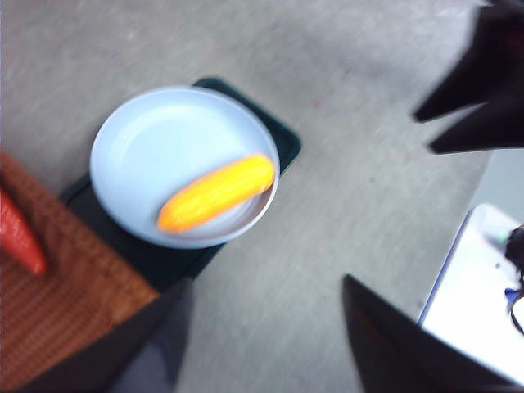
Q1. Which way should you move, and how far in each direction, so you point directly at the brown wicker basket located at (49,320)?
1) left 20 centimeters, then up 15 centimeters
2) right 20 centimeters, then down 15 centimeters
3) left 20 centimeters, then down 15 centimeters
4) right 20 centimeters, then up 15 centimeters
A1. 3

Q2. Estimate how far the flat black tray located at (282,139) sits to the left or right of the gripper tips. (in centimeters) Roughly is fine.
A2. right 2 centimeters

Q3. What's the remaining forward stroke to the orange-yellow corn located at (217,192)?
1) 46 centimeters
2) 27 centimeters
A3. 2

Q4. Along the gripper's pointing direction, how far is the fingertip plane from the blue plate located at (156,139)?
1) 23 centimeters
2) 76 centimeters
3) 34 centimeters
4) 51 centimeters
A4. 3

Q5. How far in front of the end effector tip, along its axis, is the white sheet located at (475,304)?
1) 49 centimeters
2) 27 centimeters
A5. 2

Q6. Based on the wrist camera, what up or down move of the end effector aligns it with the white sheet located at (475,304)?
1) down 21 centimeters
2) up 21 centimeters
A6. 1

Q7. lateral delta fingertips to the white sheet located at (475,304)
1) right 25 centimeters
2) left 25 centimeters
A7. 1

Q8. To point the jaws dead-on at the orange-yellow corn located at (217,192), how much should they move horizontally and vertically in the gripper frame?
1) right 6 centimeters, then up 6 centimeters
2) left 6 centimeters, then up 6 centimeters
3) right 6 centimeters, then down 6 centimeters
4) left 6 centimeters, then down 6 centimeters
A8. 4

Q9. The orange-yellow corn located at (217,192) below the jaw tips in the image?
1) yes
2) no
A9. 2

